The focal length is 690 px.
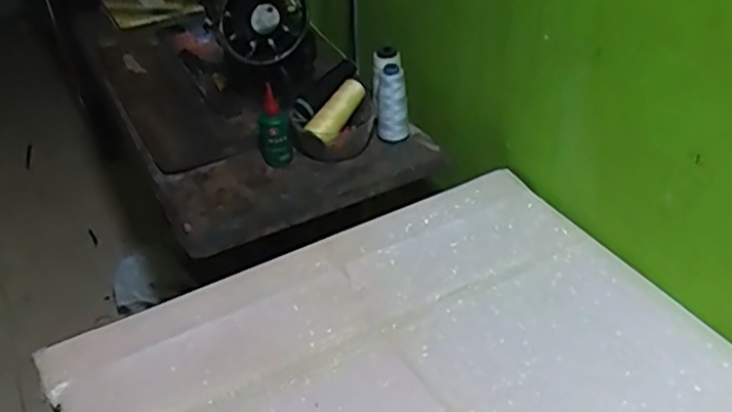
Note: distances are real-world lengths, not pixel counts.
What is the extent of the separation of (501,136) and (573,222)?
16.7cm

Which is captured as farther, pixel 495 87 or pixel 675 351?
pixel 495 87

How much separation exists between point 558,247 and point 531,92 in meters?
0.202

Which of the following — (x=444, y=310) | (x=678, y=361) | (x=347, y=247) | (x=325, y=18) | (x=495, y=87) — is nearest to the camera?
(x=678, y=361)

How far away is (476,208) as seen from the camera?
34.82 inches

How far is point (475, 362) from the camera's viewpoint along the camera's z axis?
70.7 cm

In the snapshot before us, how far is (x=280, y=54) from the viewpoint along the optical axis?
107.2 cm

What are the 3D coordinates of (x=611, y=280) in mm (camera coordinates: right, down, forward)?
(275, 83, 775)

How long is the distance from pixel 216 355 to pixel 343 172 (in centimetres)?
36.7

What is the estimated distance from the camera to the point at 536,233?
2.760 ft

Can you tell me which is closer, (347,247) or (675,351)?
(675,351)

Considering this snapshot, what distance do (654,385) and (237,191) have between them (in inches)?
22.42

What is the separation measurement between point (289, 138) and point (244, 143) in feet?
0.289

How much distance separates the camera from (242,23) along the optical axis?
100.3 centimetres

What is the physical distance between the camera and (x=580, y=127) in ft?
2.702

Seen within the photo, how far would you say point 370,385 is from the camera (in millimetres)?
691

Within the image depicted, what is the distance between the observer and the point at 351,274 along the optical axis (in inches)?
31.89

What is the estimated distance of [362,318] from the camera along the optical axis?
0.766m

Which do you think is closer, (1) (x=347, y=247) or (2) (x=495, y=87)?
(1) (x=347, y=247)

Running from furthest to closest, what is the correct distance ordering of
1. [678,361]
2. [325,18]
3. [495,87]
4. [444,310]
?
1. [325,18]
2. [495,87]
3. [444,310]
4. [678,361]

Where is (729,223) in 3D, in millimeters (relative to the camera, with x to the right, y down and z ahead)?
(345, 17, 657)

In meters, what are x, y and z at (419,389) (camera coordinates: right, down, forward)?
(0.053, 0.182, 0.685)

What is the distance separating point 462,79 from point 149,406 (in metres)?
0.614
